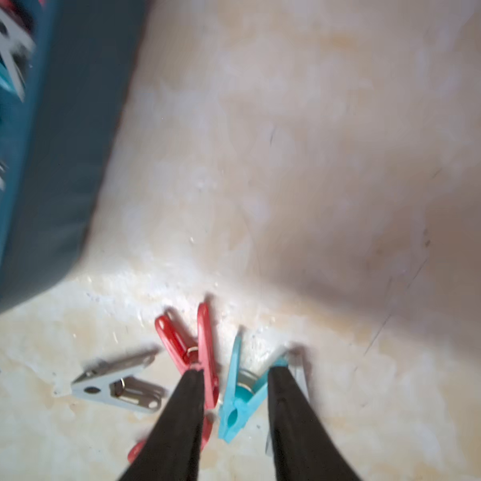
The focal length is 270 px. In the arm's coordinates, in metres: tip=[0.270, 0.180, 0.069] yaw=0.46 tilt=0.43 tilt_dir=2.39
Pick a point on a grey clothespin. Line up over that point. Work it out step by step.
Grey clothespin: at (106, 385)
Spot straight below the gripper: (256, 326)
Gap right in the picture: about -0.090 m
Gap up in the picture: about -0.037 m
Picture right, in the arm's axes = (cos(yaw), sin(yaw)) = (cos(0.46), sin(0.46)) = (0.896, 0.444)
Picture up, in the arm's axes = (-sin(yaw), cos(yaw)) = (-0.444, 0.896)
Move = gap right * picture right + gap up * picture up = -0.090 * (0.896, 0.444) + (-0.037) * (-0.444, 0.896) = (-0.064, -0.073) m
Target = tip + move = (0.270, 0.180) + (-0.064, -0.073) = (0.206, 0.107) m
Distance to move = sqrt((-0.064)^2 + (-0.073)^2) = 0.097 m
Lined up before the move (within 0.02 m)? 0.097 >= 0.02, so no
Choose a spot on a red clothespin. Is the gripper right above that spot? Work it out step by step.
Red clothespin: at (197, 356)
Spot straight below the gripper: (256, 326)
Gap right in the picture: about -0.034 m
Gap up in the picture: about -0.018 m
Picture right, in the arm's axes = (cos(yaw), sin(yaw)) = (cos(0.46), sin(0.46)) = (0.896, 0.444)
Picture up, in the arm's axes = (-sin(yaw), cos(yaw)) = (-0.444, 0.896)
Move = gap right * picture right + gap up * picture up = -0.034 * (0.896, 0.444) + (-0.018) * (-0.444, 0.896) = (-0.022, -0.031) m
Target = tip + move = (0.270, 0.180) + (-0.022, -0.031) = (0.248, 0.149) m
Distance to move = sqrt((-0.022)^2 + (-0.031)^2) = 0.038 m
Lined up (within 0.02 m)? 0.038 >= 0.02, so no
